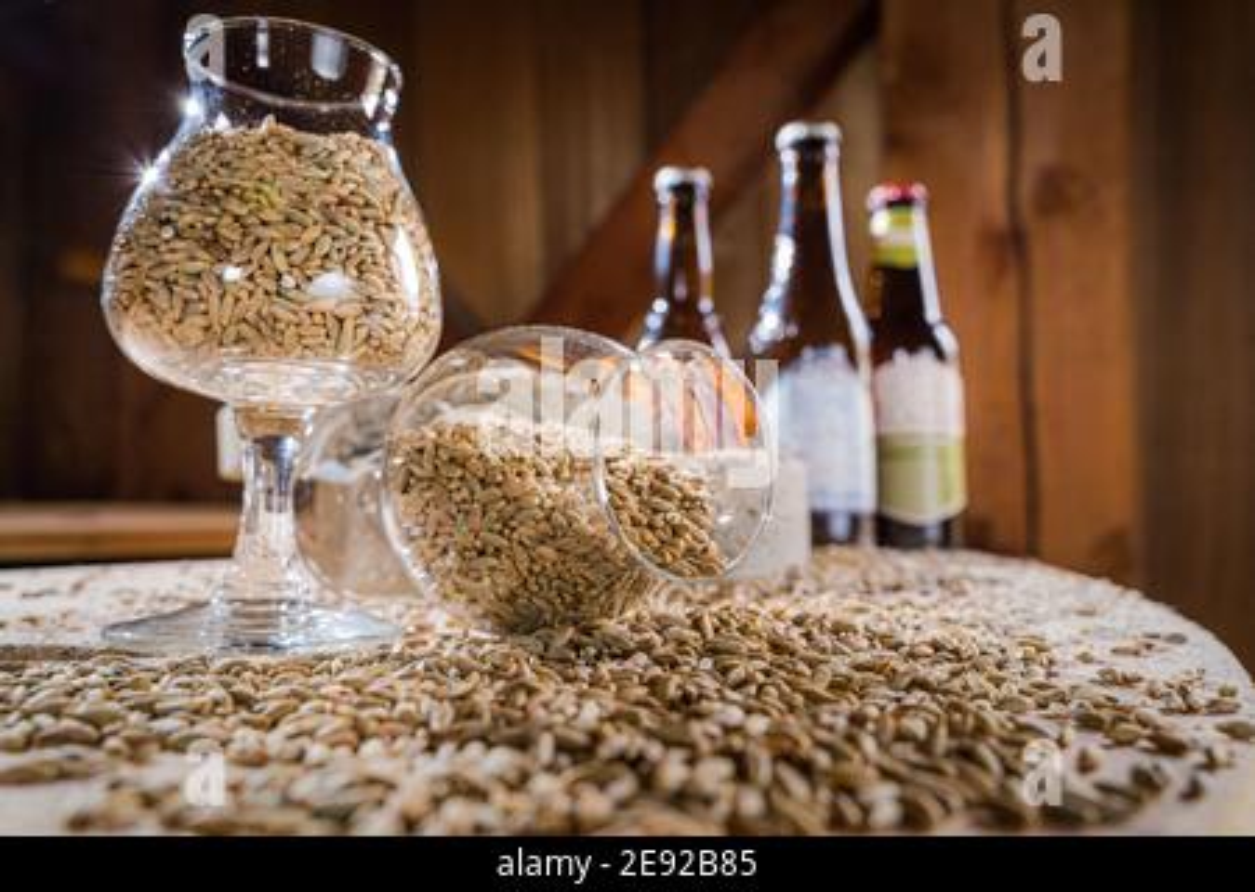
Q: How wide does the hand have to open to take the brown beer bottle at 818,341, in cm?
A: about 5.2 cm
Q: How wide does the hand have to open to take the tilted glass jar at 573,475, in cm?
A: about 8.7 cm
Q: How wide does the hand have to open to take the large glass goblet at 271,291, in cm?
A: about 10.2 cm
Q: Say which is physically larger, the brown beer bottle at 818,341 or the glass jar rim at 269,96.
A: the brown beer bottle
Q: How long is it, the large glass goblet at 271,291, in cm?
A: about 19.0 cm
